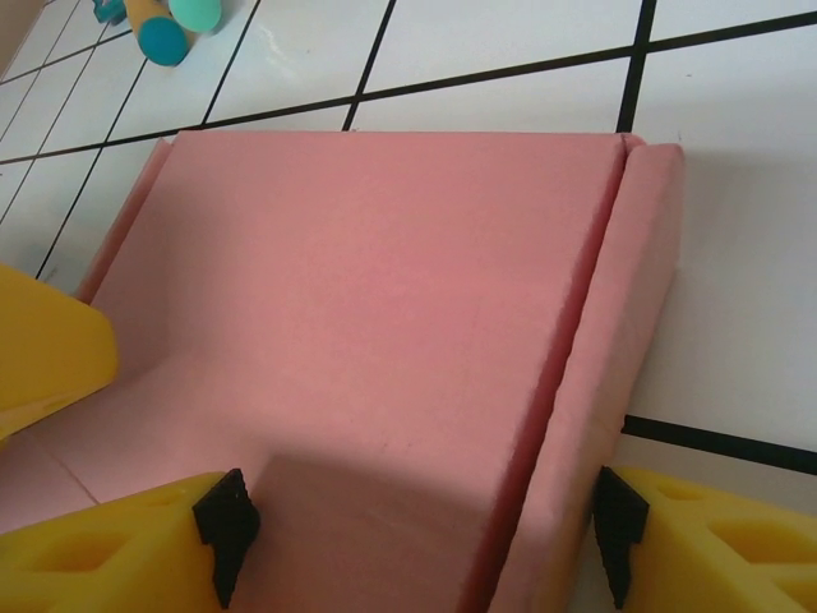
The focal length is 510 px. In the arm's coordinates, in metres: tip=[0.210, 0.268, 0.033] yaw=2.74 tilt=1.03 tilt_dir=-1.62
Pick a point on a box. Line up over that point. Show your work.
Box: pixel (369, 282)
Where the gripper would land: (419, 498)
Error right in the image ≈ -0.002 m
Error up in the image ≈ 0.040 m
Image right, in the arm's axes = (cos(yaw), sin(yaw)) = (cos(2.74), sin(2.74)) = (-0.920, 0.391)
Image up, in the arm's axes = (-sin(yaw), cos(yaw)) = (-0.391, -0.920)
Move = error right × image right + error up × image up = -0.002 × (-0.920, 0.391) + 0.040 × (-0.391, -0.920) = (-0.014, -0.038) m
Goal = tip + move = (0.210, 0.268) + (-0.014, -0.038) = (0.196, 0.230) m
Length of the move = √((-0.014)² + (-0.038)²) = 0.040 m
Lined up already (within 0.02 m)? 0.040 ≥ 0.02, so no
